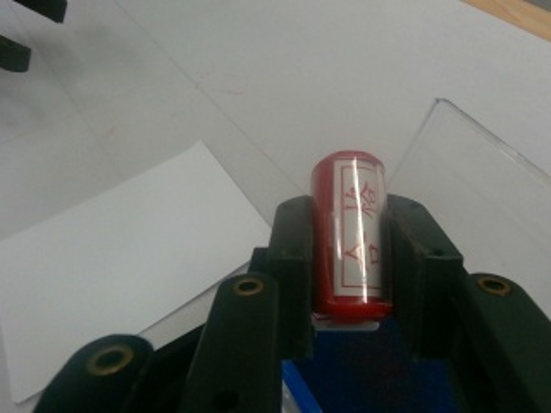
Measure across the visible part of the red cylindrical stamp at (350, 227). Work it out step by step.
True size ≈ 4.2 cm
Endpoints: (349, 152), (352, 320)
Apparent size = sqrt((352 - 349)^2 + (320 - 152)^2) = 168 px
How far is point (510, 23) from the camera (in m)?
0.399
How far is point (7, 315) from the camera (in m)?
0.202
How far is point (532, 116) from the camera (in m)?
0.297
